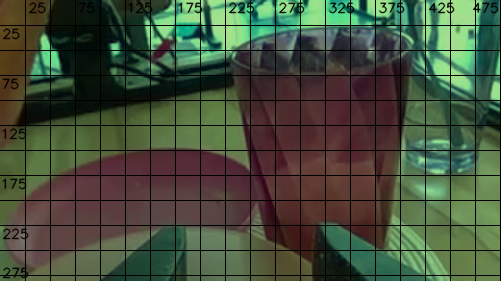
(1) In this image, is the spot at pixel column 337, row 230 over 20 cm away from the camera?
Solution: no
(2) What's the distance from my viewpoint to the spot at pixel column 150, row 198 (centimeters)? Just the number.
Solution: 47.6
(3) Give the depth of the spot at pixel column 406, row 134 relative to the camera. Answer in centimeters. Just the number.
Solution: 50.5
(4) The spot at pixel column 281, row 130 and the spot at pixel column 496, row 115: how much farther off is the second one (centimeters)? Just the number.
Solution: 29.5
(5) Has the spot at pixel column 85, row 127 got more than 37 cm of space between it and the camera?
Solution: yes
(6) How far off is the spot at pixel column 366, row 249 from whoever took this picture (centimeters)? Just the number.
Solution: 9.8
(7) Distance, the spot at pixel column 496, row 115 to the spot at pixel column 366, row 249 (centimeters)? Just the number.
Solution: 52.1
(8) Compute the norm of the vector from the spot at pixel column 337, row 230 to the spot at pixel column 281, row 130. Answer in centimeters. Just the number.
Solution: 16.8
